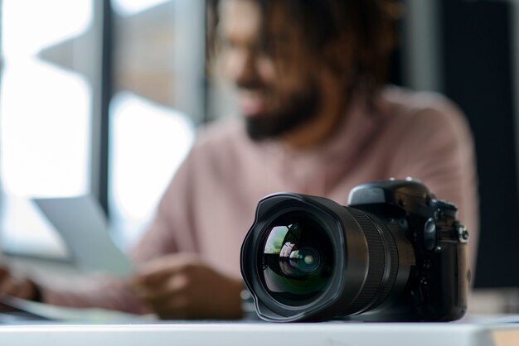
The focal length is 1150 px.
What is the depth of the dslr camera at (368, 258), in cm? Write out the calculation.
Opposite edges: (240, 250), (466, 249)
Real span ≈ 17.7 cm
Apparent span = sqrt((466 - 240)^2 + (250 - 249)^2) = 226 px
Depth = focal length * real span / apparent span = 1150 * 17.7 / 226 = 90.1 cm
